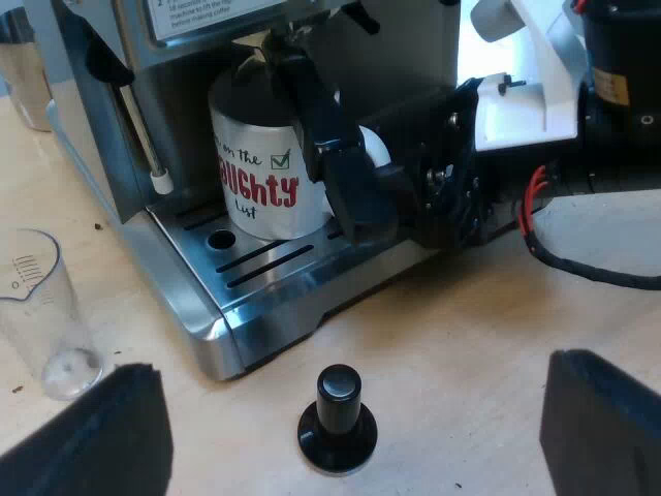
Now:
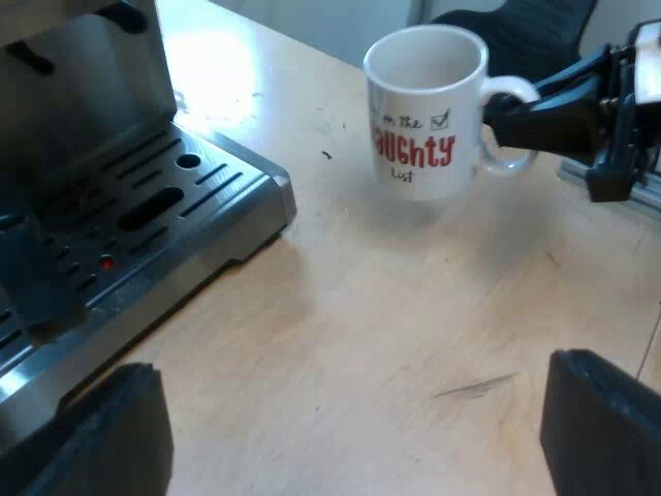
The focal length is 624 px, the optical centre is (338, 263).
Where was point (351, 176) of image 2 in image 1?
hidden
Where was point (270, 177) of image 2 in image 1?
hidden
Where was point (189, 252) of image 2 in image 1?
hidden
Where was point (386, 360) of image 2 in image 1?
[623, 358]
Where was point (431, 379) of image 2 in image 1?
out of view
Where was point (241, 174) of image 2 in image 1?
hidden
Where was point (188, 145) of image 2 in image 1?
hidden
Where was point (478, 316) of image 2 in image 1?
out of view
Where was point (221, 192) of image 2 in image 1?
hidden
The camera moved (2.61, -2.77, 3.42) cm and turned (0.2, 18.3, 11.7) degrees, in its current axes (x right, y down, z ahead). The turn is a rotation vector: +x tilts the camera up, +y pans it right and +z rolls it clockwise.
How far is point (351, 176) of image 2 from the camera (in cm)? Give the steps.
Match in image 1: hidden, so can't triangulate
Depth ≈ 58.9 cm
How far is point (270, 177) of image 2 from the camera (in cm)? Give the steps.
Match in image 1: hidden, so can't triangulate
Depth ≈ 48.4 cm
